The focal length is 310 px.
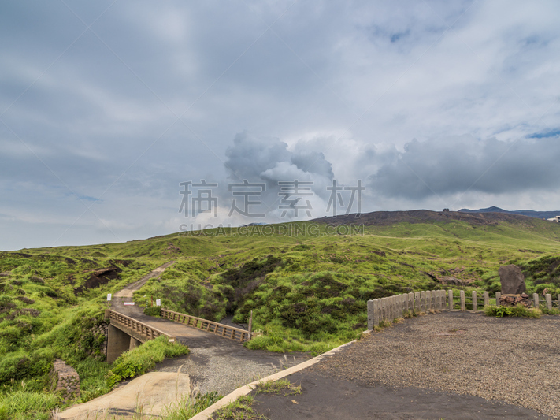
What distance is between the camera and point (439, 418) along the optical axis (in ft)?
19.6

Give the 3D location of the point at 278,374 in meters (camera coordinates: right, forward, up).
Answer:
(-0.05, 8.58, -4.61)

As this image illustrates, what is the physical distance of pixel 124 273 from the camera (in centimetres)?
5726

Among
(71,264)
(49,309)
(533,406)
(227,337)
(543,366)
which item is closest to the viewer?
(533,406)

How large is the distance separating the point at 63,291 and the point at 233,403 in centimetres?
4531

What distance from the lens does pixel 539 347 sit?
1093 centimetres

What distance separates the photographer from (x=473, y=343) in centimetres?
1177

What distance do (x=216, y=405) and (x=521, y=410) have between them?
6190 mm

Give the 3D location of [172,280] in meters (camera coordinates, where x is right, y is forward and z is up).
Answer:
(-16.36, 46.12, -10.83)

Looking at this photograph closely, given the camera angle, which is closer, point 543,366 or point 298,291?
point 543,366

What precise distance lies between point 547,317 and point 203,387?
58.7ft

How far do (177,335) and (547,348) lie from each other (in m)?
19.2

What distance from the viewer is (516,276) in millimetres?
20544

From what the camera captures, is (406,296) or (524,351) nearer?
(524,351)

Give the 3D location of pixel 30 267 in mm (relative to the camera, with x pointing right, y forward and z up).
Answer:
(-39631, 47700, -9237)

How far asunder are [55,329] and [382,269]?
143 feet

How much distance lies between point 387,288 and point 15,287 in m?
41.8

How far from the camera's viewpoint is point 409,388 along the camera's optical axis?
7778 mm

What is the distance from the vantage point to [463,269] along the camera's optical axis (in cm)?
6019

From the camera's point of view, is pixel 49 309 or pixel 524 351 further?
pixel 49 309

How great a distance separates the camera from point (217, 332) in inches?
835

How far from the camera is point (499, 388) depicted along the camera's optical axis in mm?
7540

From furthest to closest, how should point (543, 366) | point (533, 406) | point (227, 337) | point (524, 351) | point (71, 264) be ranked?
point (71, 264) → point (227, 337) → point (524, 351) → point (543, 366) → point (533, 406)
